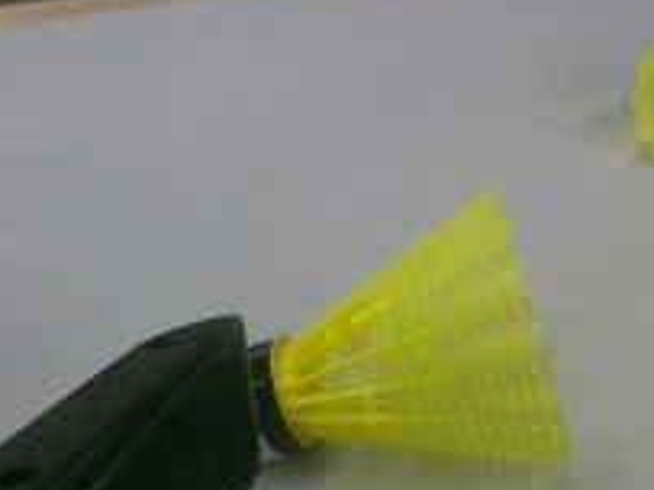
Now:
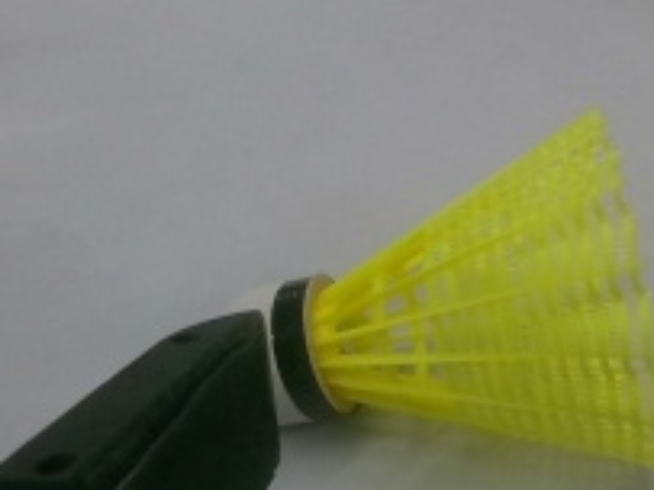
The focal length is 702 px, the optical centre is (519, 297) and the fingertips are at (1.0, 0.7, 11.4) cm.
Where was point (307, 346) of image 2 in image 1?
[275, 391]
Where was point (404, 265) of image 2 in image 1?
[351, 319]
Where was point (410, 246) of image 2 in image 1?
[355, 304]
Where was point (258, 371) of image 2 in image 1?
[235, 380]
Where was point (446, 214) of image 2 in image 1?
[382, 276]
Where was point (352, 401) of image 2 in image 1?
[314, 436]
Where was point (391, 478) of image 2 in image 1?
out of view
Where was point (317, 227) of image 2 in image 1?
[272, 306]
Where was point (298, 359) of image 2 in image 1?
[268, 403]
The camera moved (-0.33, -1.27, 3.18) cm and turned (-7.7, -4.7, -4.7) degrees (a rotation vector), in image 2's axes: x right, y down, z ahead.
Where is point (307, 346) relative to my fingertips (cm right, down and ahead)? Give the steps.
Same point in image 1: (275, 391)
Lens distortion: small
With the camera's turn undone = (275, 391) rotated by (7.7, 4.7, 4.7) degrees = (337, 278)
Parallax in y = 278 − 346 = -68 px
Pixels from centre = 278 − 297 = -19 px
Depth = (focal length × move down − pixels from centre × move ahead) ÷ parallax = (702 × (-1.27) − (-19) × 3.18) ÷ (-68) = (-891.54 − (-60.42)) ÷ (-68) = -831.12 ÷ (-68) = 12.2 cm
Right of the camera = (x − centre x) × depth ÷ focal length = (307 − 519) × 12.2 ÷ 702 = -3.7 cm
Down from the camera = (y − centre y) × depth ÷ focal length = (346 − 297) × 12.2 ÷ 702 = 0.9 cm
Offset = (right, down, depth) − fingertips = (-3.7, 0.9, 12.2) − (1.0, 0.7, 11.4) = (-4.7, 0.2, 0.8) cm
Would the fingertips close on that exact spot? maybe
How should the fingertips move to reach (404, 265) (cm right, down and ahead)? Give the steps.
Same point in image 1: (351, 319)
Lens distortion: small
With the camera's turn undone = (351, 319) rotated by (7.7, 4.7, 4.7) degrees = (413, 213)
Parallax in y = 213 − 265 = -52 px
Pixels from centre = 213 − 297 = -84 px
Depth = (focal length × move down − pixels from centre × move ahead) ÷ parallax = (702 × (-1.27) − (-84) × 3.18) ÷ (-52) = (-891.54 − (-267.12)) ÷ (-52) = -624.42 ÷ (-52) = 12.0 cm
Right of the camera = (x − centre x) × depth ÷ focal length = (404 − 519) × 12.0 ÷ 702 = -2.0 cm
Down from the camera = (y − centre y) × depth ÷ focal length = (265 − 297) × 12.0 ÷ 702 = -0.5 cm
Offset = (right, down, depth) − fingertips = (-2.0, -0.5, 12.0) − (1.0, 0.7, 11.4) = (-3.0, -1.2, 0.6) cm
Would the fingertips close on that exact spot? maybe
